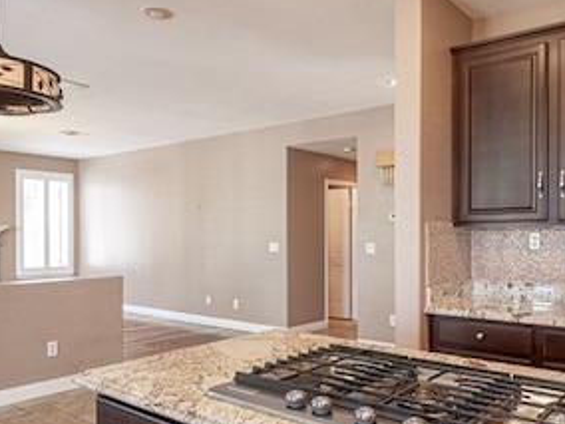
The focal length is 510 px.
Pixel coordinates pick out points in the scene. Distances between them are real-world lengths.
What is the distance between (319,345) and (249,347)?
0.79ft

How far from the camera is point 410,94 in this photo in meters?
2.79

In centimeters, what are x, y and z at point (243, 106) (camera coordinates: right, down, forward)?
(-37, -112, 568)

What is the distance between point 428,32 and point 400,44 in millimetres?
164

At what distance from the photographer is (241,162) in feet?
23.0

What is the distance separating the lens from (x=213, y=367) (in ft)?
4.97

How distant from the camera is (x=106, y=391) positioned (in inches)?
55.5

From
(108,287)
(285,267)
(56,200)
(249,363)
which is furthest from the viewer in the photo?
(56,200)

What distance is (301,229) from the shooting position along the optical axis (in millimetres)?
6556

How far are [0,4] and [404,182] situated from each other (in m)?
2.64

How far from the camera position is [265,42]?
3.81 meters

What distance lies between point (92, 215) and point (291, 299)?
473 centimetres

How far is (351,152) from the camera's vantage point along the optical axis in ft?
22.2

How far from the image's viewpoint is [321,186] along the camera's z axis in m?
6.91

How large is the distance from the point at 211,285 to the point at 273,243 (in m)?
1.35

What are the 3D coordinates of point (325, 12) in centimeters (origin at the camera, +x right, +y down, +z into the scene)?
(30, -123, 324)

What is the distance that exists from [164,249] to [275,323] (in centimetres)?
253

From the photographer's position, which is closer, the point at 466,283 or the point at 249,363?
the point at 249,363

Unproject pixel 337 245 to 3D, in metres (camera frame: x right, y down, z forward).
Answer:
(0.90, 0.54, 7.77)

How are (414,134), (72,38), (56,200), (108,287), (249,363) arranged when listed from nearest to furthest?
(249,363) < (414,134) < (72,38) < (108,287) < (56,200)

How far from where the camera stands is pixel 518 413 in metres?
0.98

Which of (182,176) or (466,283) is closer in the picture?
(466,283)

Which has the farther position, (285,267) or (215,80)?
(285,267)
